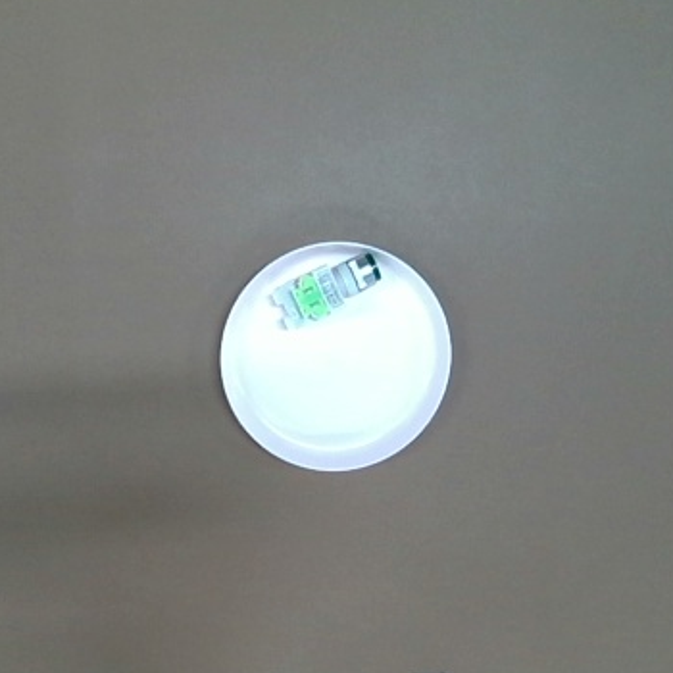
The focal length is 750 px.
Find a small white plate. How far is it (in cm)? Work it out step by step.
Position in the image: (335, 393)
Edge pixels: (220, 356), (450, 356)
Size in pixels = 450 - 220 = 230 px
True size: about 18.6 cm
Distance from the camera = focal length * true size / size in pixels = 750 * 18.6 / 230 = 60.7 cm
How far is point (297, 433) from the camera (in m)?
0.621
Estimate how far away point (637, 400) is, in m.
0.615
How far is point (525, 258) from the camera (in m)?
0.593
